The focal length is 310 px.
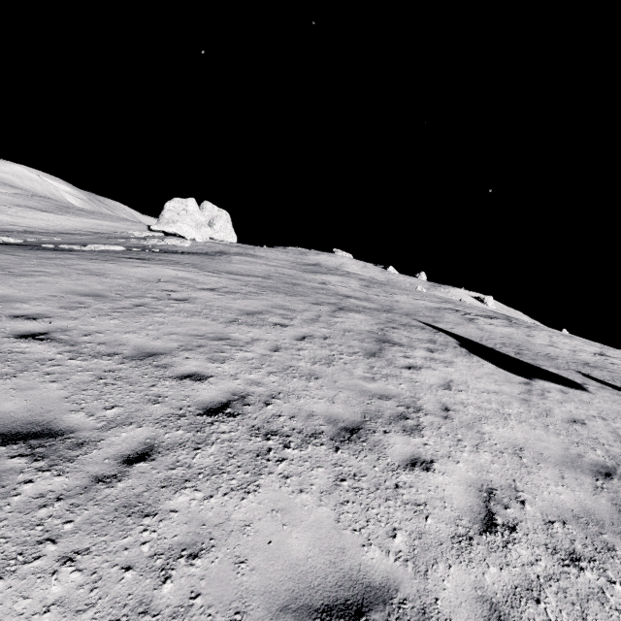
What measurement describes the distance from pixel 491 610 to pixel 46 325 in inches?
332

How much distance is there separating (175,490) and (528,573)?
406 cm

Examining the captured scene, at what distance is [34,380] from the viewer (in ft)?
15.5

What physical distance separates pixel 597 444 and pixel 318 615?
751 cm

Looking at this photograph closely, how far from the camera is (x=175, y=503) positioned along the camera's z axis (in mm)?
3338

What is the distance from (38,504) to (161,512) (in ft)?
3.72

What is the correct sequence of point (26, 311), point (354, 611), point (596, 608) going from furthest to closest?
point (26, 311) → point (596, 608) → point (354, 611)

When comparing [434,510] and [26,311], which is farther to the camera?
[26,311]

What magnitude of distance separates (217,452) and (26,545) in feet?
6.28

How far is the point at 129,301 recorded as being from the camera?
880 centimetres

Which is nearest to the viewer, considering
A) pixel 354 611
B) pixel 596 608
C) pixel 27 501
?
pixel 354 611

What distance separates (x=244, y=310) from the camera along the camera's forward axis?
33.6 feet

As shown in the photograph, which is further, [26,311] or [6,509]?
[26,311]

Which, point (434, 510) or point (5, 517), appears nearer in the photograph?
point (5, 517)

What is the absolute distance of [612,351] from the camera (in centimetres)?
2011

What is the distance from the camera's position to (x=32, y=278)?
8.88 metres

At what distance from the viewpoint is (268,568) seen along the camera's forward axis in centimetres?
293

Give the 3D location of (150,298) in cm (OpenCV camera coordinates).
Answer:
(-486, -37, 945)

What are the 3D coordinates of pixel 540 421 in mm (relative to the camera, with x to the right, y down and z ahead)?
(5424, 2615, 7309)

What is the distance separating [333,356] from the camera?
8.22m

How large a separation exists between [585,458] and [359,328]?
6828 mm

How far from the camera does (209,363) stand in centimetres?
637

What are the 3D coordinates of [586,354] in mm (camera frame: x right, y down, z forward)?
(14920, 2386, 16781)
